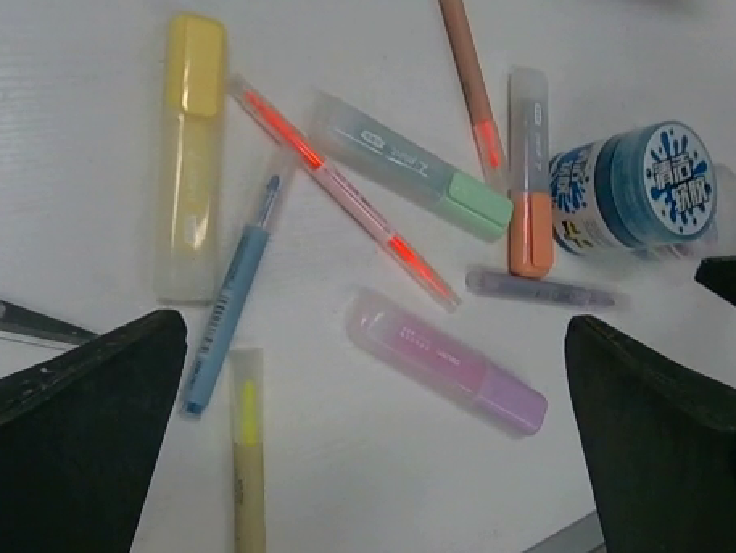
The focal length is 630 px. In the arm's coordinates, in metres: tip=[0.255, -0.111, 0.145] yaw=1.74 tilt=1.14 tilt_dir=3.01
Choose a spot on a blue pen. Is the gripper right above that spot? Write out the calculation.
Blue pen: pixel (224, 320)
Where the gripper would land: (215, 339)
Offset right in the image ≈ 0.003 m
Offset up in the image ≈ 0.008 m
Image right, in the arm's axes = (cos(yaw), sin(yaw)) = (cos(1.74), sin(1.74)) = (-0.168, 0.986)
Image up, in the arm's axes = (-sin(yaw), cos(yaw)) = (-0.986, -0.168)
Move = offset right × image right + offset up × image up = 0.003 × (-0.168, 0.986) + 0.008 × (-0.986, -0.168) = (-0.008, 0.002) m
Goal = tip + move = (0.255, -0.111) + (-0.008, 0.002) = (0.247, -0.109) m
Distance to move = √((-0.008)² + 0.002²) = 0.008 m
Lined up (within 0.02 m)? 0.008 < 0.02, so yes
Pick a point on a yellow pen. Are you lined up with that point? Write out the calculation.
Yellow pen: pixel (248, 461)
Where the gripper would land: (215, 339)
Offset right in the image ≈ 0.017 m
Offset up in the image ≈ -0.049 m
Image right, in the arm's axes = (cos(yaw), sin(yaw)) = (cos(1.74), sin(1.74)) = (-0.168, 0.986)
Image up, in the arm's axes = (-sin(yaw), cos(yaw)) = (-0.986, -0.168)
Move = offset right × image right + offset up × image up = 0.017 × (-0.168, 0.986) + (-0.049) × (-0.986, -0.168) = (0.045, 0.025) m
Goal = tip + move = (0.255, -0.111) + (0.045, 0.025) = (0.300, -0.086) m
Distance to move = √(0.045² + 0.025²) = 0.051 m
Lined up (within 0.02 m)? 0.051 ≥ 0.02, so no
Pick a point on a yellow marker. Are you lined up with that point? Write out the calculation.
Yellow marker: pixel (195, 66)
Where the gripper would land: (215, 339)
Offset right in the image ≈ -0.017 m
Offset up in the image ≈ 0.107 m
Image right, in the arm's axes = (cos(yaw), sin(yaw)) = (cos(1.74), sin(1.74)) = (-0.168, 0.986)
Image up, in the arm's axes = (-sin(yaw), cos(yaw)) = (-0.986, -0.168)
Move = offset right × image right + offset up × image up = -0.017 × (-0.168, 0.986) + 0.107 × (-0.986, -0.168) = (-0.103, -0.035) m
Goal = tip + move = (0.255, -0.111) + (-0.103, -0.035) = (0.152, -0.146) m
Distance to move = √((-0.103)² + (-0.035)²) = 0.109 m
Lined up (within 0.02 m)? 0.109 ≥ 0.02, so no
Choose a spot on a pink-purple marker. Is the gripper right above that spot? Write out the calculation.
Pink-purple marker: pixel (385, 331)
Where the gripper would land: (215, 339)
Offset right in the image ≈ 0.077 m
Offset up in the image ≈ 0.005 m
Image right, in the arm's axes = (cos(yaw), sin(yaw)) = (cos(1.74), sin(1.74)) = (-0.168, 0.986)
Image up, in the arm's axes = (-sin(yaw), cos(yaw)) = (-0.986, -0.168)
Move = offset right × image right + offset up × image up = 0.077 × (-0.168, 0.986) + 0.005 × (-0.986, -0.168) = (-0.018, 0.075) m
Goal = tip + move = (0.255, -0.111) + (-0.018, 0.075) = (0.237, -0.036) m
Distance to move = √((-0.018)² + 0.075²) = 0.077 m
Lined up (within 0.02 m)? 0.077 ≥ 0.02, so no
